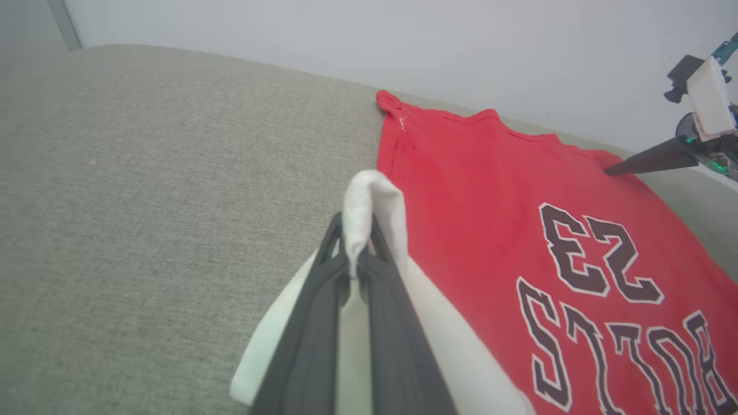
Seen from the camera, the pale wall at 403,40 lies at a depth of 51 cm.
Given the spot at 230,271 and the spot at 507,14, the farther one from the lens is the spot at 507,14.
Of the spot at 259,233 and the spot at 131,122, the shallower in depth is the spot at 259,233.
